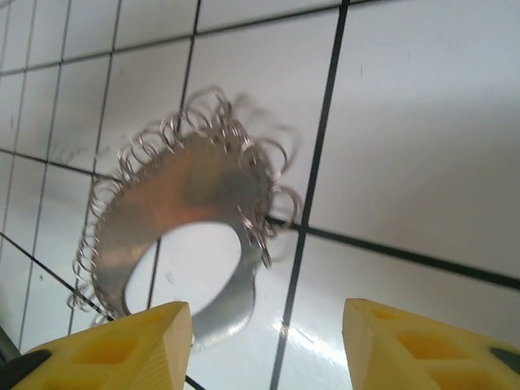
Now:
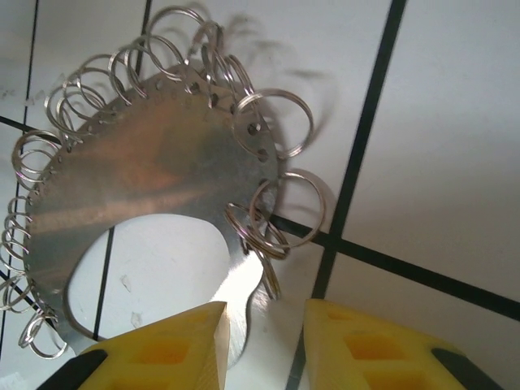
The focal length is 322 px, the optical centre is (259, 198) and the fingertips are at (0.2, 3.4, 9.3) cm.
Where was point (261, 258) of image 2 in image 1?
[261, 244]
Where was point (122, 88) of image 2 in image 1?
[168, 142]
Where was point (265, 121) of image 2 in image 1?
[259, 157]
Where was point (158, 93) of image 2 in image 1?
[192, 144]
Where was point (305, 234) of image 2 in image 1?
[286, 225]
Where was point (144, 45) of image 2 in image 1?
[182, 114]
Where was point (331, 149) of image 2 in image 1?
[298, 172]
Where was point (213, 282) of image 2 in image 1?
[229, 266]
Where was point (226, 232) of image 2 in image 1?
[238, 230]
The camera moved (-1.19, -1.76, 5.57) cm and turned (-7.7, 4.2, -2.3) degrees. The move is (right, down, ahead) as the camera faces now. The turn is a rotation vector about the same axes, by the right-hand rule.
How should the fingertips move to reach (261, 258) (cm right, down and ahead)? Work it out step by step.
Match in image 1: (261, 244)
Lens distortion: small
With the camera's turn undone = (261, 244) rotated by (7.7, -4.2, 2.3) degrees = (236, 200)
Shift in y = 200 - 258 = -58 px
Pixels from centre = 200 - 198 = 2 px
Depth = (focal length * move down - pixels from centre * move ahead) / shift = (322 * (-1.76) - 2 * 5.57) / (-58) = (-566.72 - 11.14) / (-58) = -577.86 / (-58) = 10.0 cm
Right of the camera = (x - centre x) * depth / focal length = (261 - 259) * 10.0 / 322 = 0.1 cm
Down from the camera = (y - centre y) * depth / focal length = (258 - 198) * 10.0 / 322 = 1.9 cm
From the fingertips = (right, down, depth) - fingertips = (0.1, 1.9, 10.0) - (0.2, 3.4, 9.3) = (-0.1, -1.5, 0.7) cm
Is that point where the fingertips would close? maybe
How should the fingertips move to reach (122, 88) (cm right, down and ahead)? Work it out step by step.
Match in image 1: (168, 142)
Lens distortion: small
With the camera's turn undone = (168, 142) rotated by (7.7, -4.2, 2.3) degrees = (142, 90)
Shift in x = 142 - 122 = 20 px
Pixels from centre = 142 - 259 = -117 px
Depth = (focal length * move right - pixels from centre * move ahead) / shift = (322 * (-1.19) - (-117) * 5.57) / 20 = (-383.18 - (-651.69)) / 20 = 268.51 / 20 = 13.4 cm
Right of the camera = (x - centre x) * depth / focal length = (122 - 259) * 13.4 / 322 = -5.7 cm
Down from the camera = (y - centre y) * depth / focal length = (88 - 198) * 13.4 / 322 = -4.6 cm
From the fingertips = (right, down, depth) - fingertips = (-5.7, -4.6, 13.4) - (0.2, 3.4, 9.3) = (-5.9, -8.0, 4.1) cm
Is that point where the fingertips would close? no
